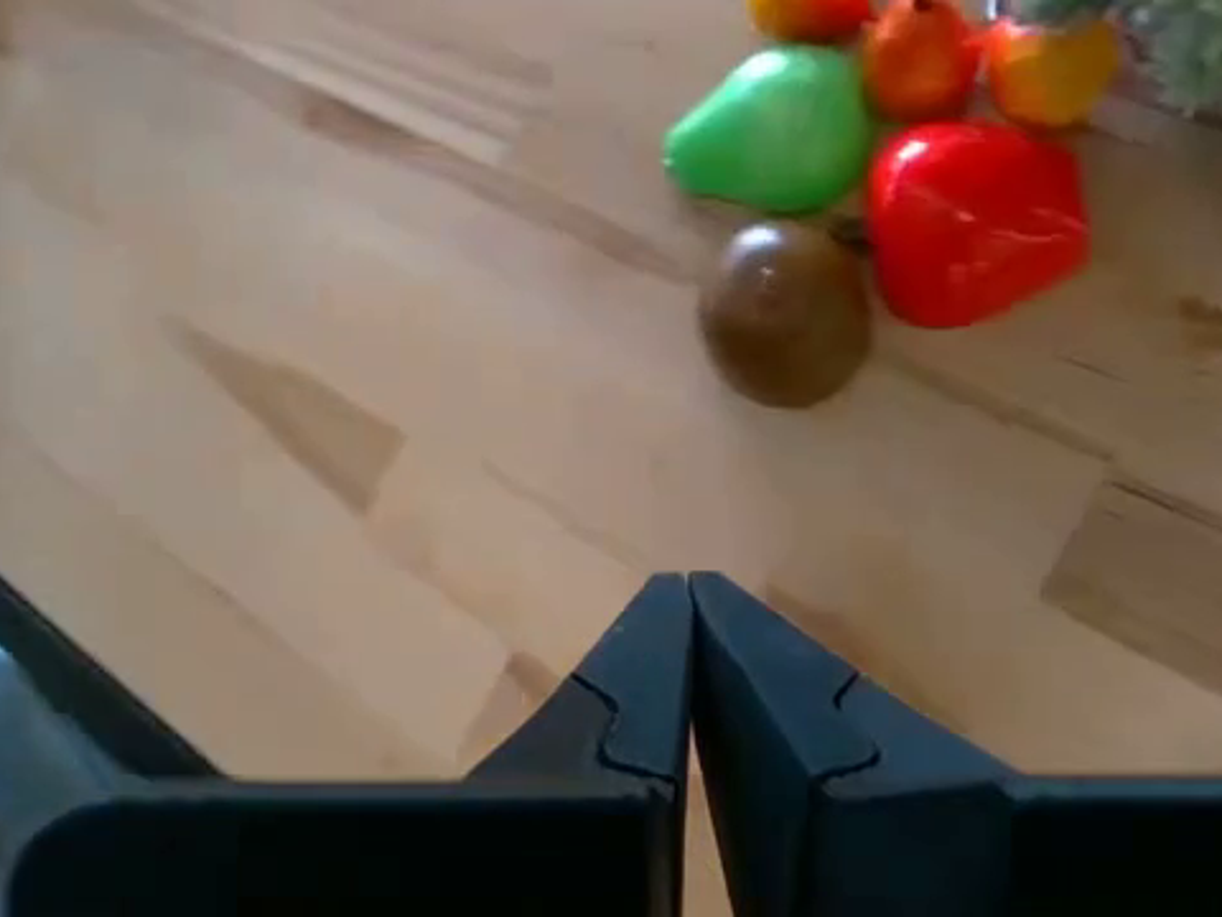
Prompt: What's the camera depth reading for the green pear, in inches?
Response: 9.1in

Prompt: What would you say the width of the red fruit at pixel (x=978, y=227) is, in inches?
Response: 2.1in

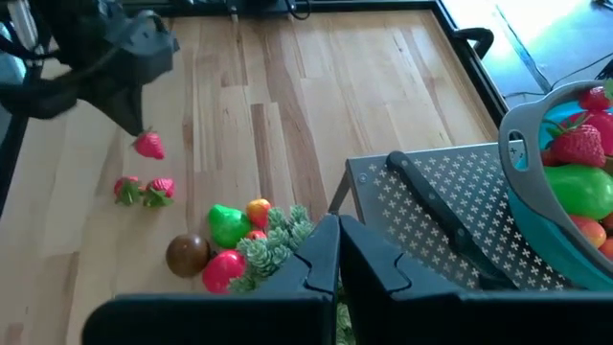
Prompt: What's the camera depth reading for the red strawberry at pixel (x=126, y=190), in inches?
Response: 15.1in

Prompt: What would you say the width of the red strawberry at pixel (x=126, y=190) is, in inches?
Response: 1.4in

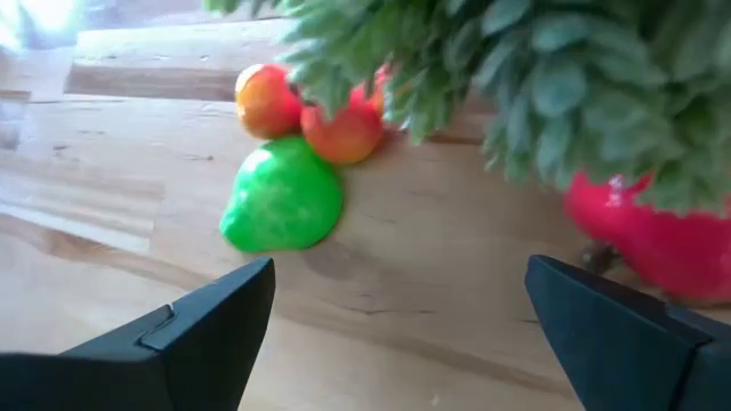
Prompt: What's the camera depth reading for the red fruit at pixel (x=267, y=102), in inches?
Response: 5.9in

